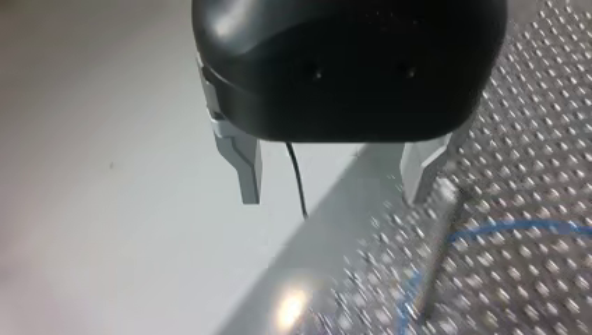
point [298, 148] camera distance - 41 cm
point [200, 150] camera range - 42 cm
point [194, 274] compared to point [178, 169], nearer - point [194, 274]
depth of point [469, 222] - 34 cm
